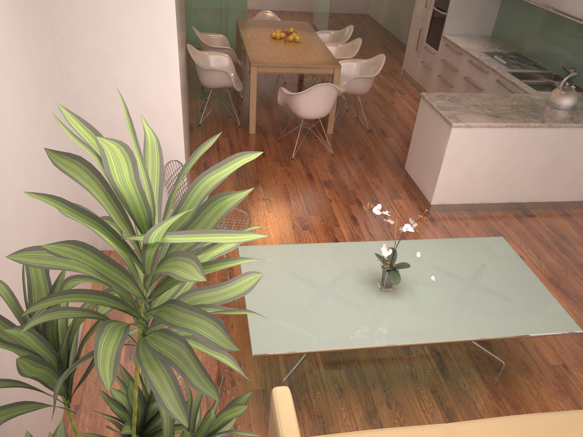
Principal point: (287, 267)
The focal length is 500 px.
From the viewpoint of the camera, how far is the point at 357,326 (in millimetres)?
2726

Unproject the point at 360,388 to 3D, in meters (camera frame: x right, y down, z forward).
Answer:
(0.45, 0.75, 3.10)

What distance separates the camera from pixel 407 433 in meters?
2.38

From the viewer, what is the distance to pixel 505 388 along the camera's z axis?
3.18m

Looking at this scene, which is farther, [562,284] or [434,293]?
[562,284]

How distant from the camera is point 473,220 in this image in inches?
188

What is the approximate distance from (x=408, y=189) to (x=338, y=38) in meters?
3.31

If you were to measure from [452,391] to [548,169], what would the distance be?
108 inches

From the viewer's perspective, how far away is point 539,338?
356 centimetres

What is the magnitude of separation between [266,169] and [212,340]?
14.3ft

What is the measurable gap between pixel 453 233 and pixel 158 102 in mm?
2781

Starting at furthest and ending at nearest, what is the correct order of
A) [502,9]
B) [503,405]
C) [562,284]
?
[502,9] → [562,284] → [503,405]

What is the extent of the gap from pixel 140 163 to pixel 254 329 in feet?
5.39

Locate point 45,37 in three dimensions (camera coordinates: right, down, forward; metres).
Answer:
(-1.35, -1.28, 2.81)

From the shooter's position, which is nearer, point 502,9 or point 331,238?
point 331,238

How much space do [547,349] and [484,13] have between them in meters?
5.20

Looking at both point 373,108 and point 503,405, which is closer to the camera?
point 503,405

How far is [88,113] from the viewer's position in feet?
10.9

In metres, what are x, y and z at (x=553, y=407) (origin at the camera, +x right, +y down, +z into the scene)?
(1.63, 0.86, 3.09)

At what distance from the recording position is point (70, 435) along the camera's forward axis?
2718mm

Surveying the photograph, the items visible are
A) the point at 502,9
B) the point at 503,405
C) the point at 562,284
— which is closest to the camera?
the point at 503,405

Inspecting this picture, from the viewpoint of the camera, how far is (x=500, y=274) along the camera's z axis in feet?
10.5

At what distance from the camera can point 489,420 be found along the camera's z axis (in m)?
2.48
